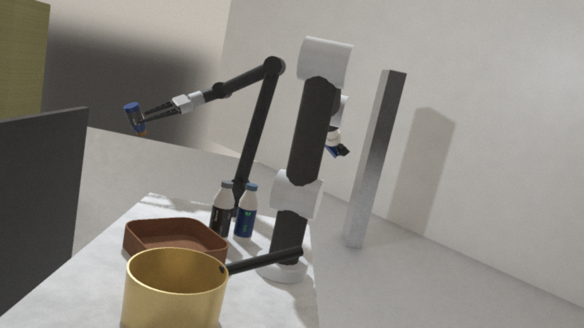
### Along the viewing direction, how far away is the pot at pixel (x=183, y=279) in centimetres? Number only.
85.2

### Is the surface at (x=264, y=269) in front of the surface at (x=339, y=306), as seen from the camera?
yep

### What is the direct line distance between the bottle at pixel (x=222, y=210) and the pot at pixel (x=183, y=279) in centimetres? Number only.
28.6

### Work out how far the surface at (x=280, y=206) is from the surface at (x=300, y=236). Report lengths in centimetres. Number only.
8.6

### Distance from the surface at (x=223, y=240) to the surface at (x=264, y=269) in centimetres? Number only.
11.9

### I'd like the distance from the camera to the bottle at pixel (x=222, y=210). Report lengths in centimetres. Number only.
111.6

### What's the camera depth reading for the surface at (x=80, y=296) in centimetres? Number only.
78.7

